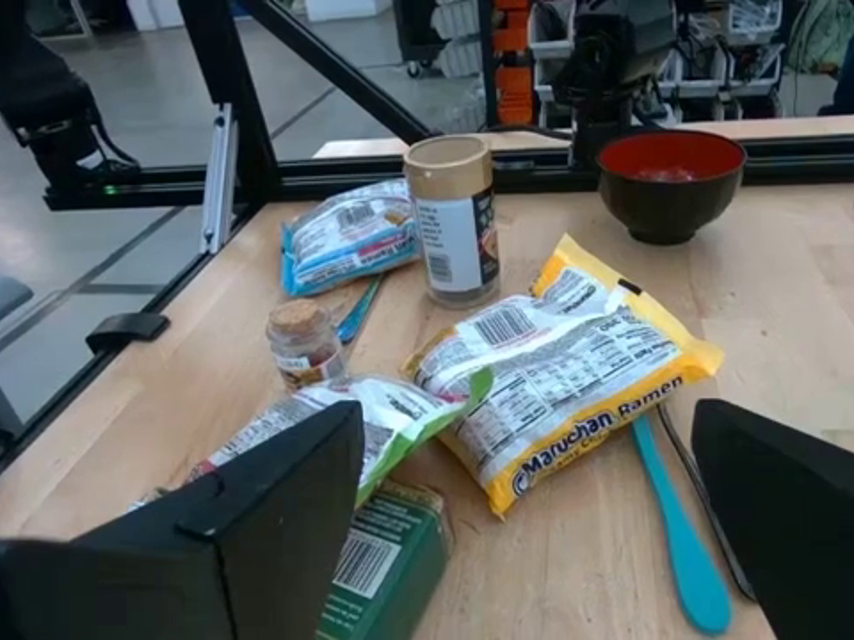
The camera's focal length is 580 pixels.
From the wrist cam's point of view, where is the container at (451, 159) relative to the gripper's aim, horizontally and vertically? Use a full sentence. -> In the plane normal to the approach direction, the tool must move to align with the container at (451, 159) by 1.0 in left and 0.9 in up.
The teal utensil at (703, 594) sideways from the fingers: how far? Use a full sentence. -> The left-right offset of the teal utensil at (703, 594) with respect to the end effector is 3.3 in right.
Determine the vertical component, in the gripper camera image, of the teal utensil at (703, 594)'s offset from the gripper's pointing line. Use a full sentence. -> In the tool frame, the up-or-down offset from the tool line to the teal utensil at (703, 594) is 5.2 in down.
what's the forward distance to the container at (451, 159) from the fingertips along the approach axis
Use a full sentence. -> Measured along the approach axis, the fingertips are short of the container at (451, 159) by 11.8 in.
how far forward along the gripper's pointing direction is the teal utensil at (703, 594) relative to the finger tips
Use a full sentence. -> Ignoring sideways offset, the teal utensil at (703, 594) is ahead of the fingertips along the gripper's pointing direction by 3.3 in.
